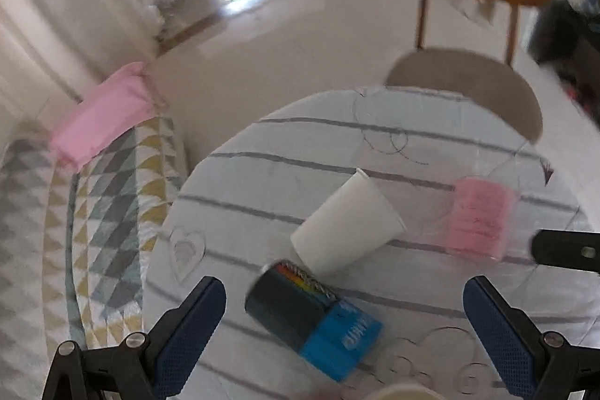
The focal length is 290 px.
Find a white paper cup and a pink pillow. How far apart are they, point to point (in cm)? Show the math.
White paper cup: at (357, 220), depth ~ 23.1 cm
Pink pillow: at (119, 104), depth ~ 87.0 cm
Offset across the image ~ 100.7 cm
Depth offset = 87.0 - 23.1 = 63.9 cm
Straight-line distance = sqrt(offset across the image**2 + depth offset**2) = sqrt(100.7**2 + 63.9**2) = 119.3 cm
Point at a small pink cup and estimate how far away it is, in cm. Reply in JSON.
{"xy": [482, 209], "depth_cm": 22.3}
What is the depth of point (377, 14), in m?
1.616
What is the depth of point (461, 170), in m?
0.295
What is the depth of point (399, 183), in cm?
30.1
